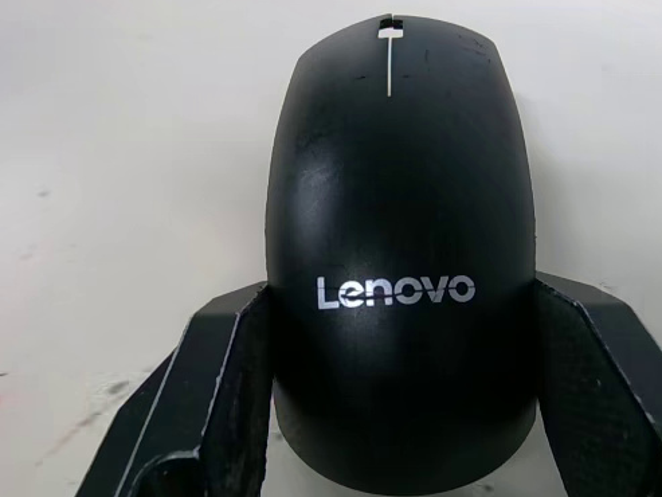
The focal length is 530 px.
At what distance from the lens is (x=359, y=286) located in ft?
0.274

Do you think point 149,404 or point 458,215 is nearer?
point 149,404

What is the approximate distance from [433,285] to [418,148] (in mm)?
25

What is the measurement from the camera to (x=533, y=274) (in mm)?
93

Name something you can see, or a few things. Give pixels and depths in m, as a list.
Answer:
- plain black shell marked Lenovo (395,250): 0.084 m

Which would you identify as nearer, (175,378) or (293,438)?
(175,378)

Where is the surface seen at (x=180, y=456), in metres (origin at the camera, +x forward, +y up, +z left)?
(0.056, -0.022, 0.016)

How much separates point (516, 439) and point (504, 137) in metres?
0.055

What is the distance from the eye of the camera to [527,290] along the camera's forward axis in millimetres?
89

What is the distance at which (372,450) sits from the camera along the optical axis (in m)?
0.082

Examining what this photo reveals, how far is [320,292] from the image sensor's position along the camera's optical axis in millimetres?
86

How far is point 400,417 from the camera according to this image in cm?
8.0

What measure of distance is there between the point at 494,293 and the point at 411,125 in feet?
0.107

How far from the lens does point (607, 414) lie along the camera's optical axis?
0.062 metres

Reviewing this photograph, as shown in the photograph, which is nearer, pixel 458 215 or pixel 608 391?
pixel 608 391

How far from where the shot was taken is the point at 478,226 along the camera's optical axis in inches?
3.41

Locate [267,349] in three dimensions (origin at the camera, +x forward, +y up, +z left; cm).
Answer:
(8.9, -1.7, 1.1)

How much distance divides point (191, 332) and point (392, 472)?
0.128 feet
